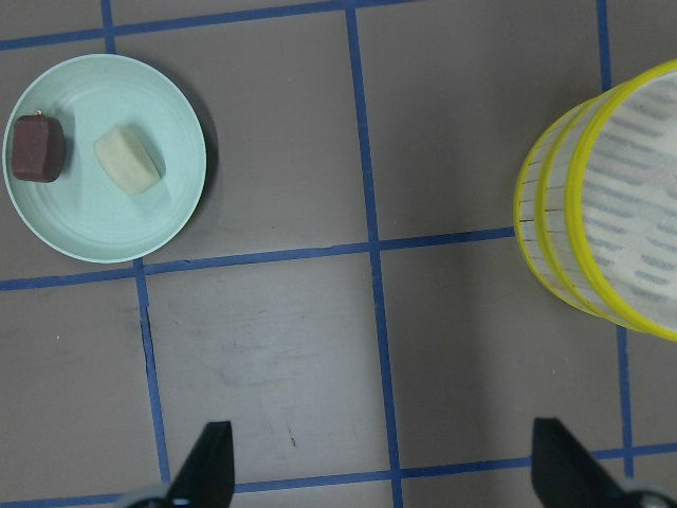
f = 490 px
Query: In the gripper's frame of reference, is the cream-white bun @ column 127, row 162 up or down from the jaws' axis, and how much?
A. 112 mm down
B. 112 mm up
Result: B.
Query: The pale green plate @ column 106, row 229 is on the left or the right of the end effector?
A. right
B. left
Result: B.
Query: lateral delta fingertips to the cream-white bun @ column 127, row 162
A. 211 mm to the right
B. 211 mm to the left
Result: B.
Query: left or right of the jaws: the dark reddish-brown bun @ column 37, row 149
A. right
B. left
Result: B.
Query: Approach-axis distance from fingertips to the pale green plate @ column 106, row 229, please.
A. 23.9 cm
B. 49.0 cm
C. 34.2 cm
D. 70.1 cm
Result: C.
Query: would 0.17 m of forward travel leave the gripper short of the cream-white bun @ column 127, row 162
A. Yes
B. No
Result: A.
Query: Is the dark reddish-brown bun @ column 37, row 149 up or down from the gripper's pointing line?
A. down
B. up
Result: B.
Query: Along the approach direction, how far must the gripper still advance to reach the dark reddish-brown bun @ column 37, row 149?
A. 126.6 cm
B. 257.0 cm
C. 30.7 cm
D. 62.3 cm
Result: C.
